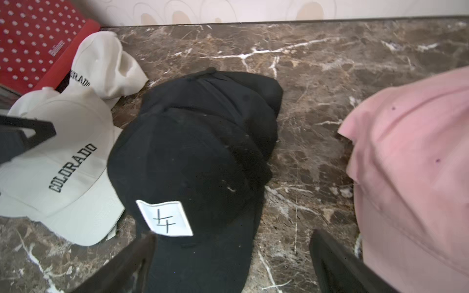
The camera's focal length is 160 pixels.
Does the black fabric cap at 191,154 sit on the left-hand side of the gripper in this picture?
yes

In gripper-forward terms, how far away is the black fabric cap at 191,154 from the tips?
68 millimeters

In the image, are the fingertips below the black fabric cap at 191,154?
yes

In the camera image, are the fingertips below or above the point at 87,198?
below

